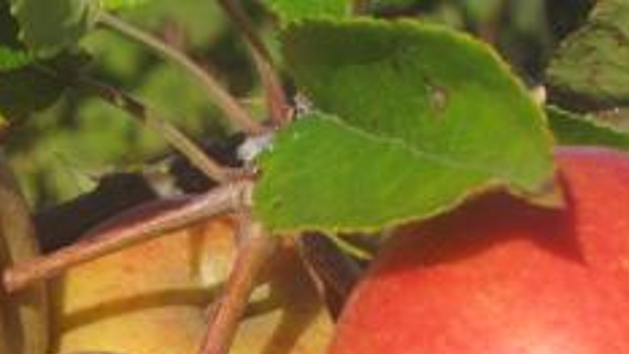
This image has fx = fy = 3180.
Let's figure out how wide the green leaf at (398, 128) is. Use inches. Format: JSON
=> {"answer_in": 1.4}
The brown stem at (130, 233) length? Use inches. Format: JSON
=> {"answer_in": 1.5}
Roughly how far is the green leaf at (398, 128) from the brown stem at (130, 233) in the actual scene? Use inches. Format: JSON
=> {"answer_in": 2.2}
